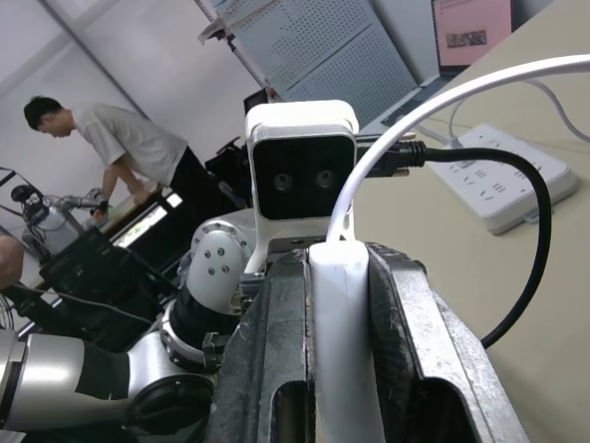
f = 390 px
Does the spot at <290, 284> fall at a range of less than 15 cm from the camera?

Yes.

Estimate depth: the spot at <228, 0>. Measure in centimeters.

117.6 cm.

Work out how much farther the spot at <498, 177> lies from the camera than the spot at <42, 416> does. Measure in centimeters.

11.9 cm.

Compute the norm of the vector from the spot at <253, 3> to the spot at <498, 177>. Measure in centimeters.

106.9 cm.

The spot at <42, 416> is how far from the spot at <228, 0>, in centimeters?

121.4 cm.

Would the spot at <253, 3> be more than 52 cm from the camera in this shot?

Yes.

depth from camera for the spot at <353, 420>
Measure in centimeters.

8.4 cm.

